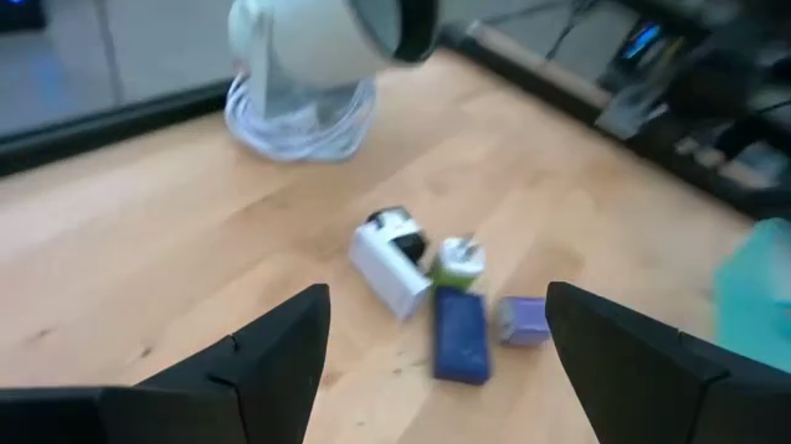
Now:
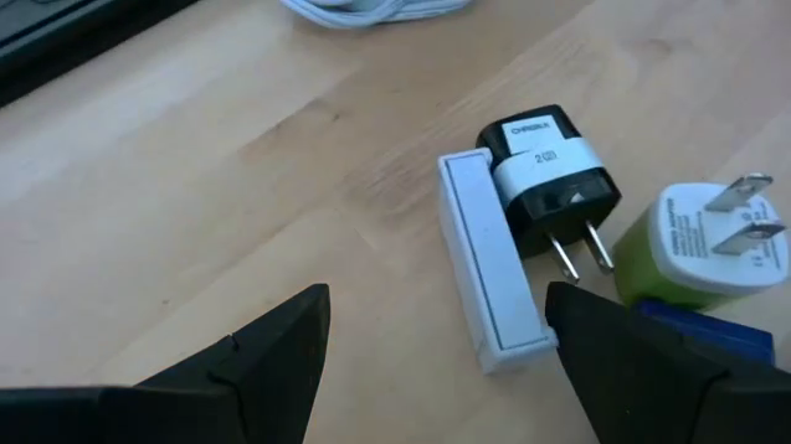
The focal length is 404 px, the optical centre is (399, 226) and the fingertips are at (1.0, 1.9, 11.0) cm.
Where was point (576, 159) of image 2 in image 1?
[411, 227]
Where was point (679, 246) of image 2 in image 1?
[451, 259]
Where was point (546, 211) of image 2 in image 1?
[399, 249]
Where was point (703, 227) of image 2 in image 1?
[456, 252]
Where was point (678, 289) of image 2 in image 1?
[454, 279]
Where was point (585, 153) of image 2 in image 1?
[414, 225]
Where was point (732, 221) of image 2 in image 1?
[464, 248]
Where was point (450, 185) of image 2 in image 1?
[364, 236]
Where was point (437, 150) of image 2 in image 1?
[343, 227]
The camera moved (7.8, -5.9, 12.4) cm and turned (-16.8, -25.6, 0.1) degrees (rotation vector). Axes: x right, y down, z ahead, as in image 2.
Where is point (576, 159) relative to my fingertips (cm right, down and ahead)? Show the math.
In image 1: (411, 227)
Lens distortion: small
With the camera's turn undone = (411, 227) rotated by (16.8, 25.6, -0.1) degrees = (614, 95)
Disparity in y = 95 - 159 = -64 px
Pixels from centre = 95 - 226 = -131 px
Depth = (focal length * move down - pixels from centre * move ahead) / disparity = (404 * (-5.9) - (-131) * 12.4) / (-64) = (-2383.6 - (-1624.4)) / (-64) = -759.2 / (-64) = 11.9 cm
Right of the camera = (x - centre x) * depth / focal length = (576 - 399) * 11.9 / 404 = 5.2 cm
Down from the camera = (y - centre y) * depth / focal length = (159 - 226) * 11.9 / 404 = -2.0 cm
From the fingertips = (right, down, depth) - fingertips = (5.2, -2.0, 11.9) - (1.0, 1.9, 11.0) = (4.2, -3.9, 0.9) cm
If I closed now, would that point be between the fingertips? no
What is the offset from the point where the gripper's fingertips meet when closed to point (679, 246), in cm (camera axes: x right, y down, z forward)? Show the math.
In image 1: (451, 259)
Lens distortion: small
With the camera's turn undone = (451, 259) rotated by (16.8, 25.6, -0.1) degrees = (666, 132)
Disparity in y = 132 - 246 = -114 px
Pixels from centre = 132 - 226 = -94 px
Depth = (focal length * move down - pixels from centre * move ahead) / disparity = (404 * (-5.9) - (-94) * 12.4) / (-114) = (-2383.6 - (-1165.6)) / (-114) = -1218 / (-114) = 10.7 cm
Right of the camera: about 7.6 cm
Down from the camera: about 0.5 cm
From the fingertips = (right, down, depth) - fingertips = (7.6, 0.5, 10.7) - (1.0, 1.9, 11.0) = (6.6, -1.4, -0.3) cm
If I closed now, would that point be between the fingertips? no
